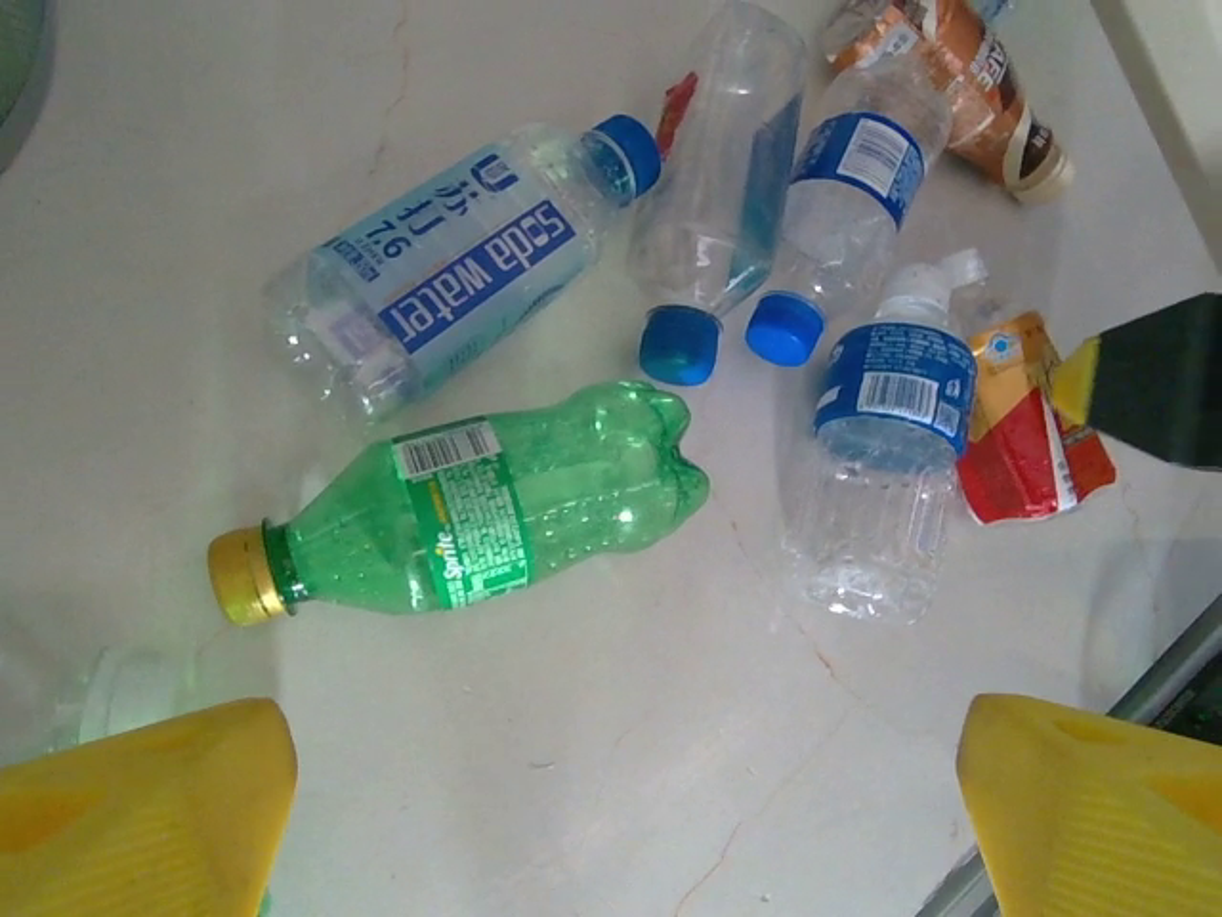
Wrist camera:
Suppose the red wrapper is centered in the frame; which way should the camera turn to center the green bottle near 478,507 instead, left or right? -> left
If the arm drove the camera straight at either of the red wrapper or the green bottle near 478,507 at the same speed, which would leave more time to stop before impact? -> the red wrapper
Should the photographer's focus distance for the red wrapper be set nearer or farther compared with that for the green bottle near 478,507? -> farther
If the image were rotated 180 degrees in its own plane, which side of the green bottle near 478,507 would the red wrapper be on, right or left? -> left
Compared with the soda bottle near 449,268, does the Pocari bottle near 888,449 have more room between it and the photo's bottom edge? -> no
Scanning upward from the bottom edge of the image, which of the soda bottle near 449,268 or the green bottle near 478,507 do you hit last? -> the soda bottle
